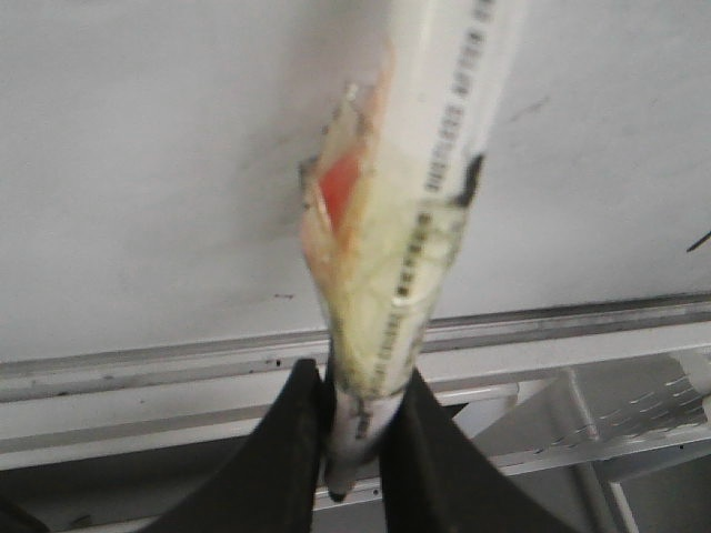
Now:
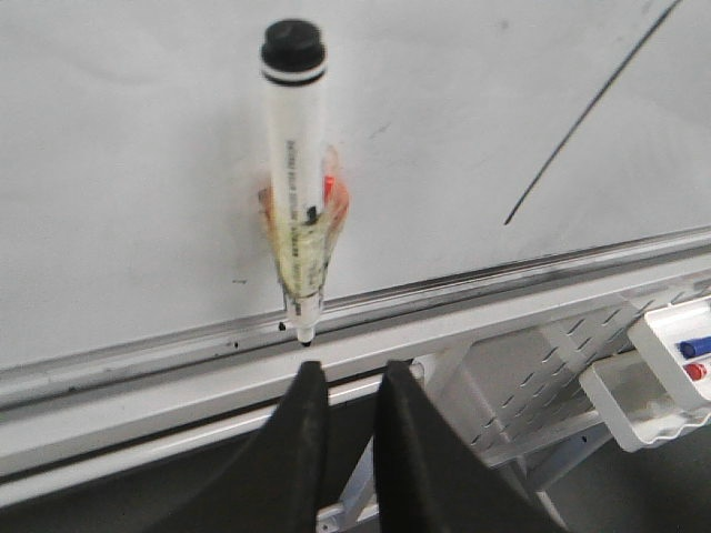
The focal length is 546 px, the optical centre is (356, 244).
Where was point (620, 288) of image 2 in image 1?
out of view
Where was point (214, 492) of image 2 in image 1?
on the gripper
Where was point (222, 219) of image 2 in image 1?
[252, 224]
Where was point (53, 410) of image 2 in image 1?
[57, 399]
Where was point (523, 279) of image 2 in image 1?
[687, 315]
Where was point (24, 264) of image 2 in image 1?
out of view
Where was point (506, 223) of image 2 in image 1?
[688, 251]
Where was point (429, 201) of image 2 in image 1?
[585, 217]
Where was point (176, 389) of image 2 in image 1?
[206, 389]
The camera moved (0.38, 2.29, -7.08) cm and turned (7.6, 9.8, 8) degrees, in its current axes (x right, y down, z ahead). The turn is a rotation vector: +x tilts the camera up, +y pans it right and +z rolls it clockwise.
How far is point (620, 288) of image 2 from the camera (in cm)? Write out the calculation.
Match in image 1: out of view, so can't triangulate
Estimated depth ≈ 38.5 cm
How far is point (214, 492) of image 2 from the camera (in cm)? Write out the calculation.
Match in image 1: it moves with the camera, so can't triangulate
Estimated depth ≈ 6.8 cm
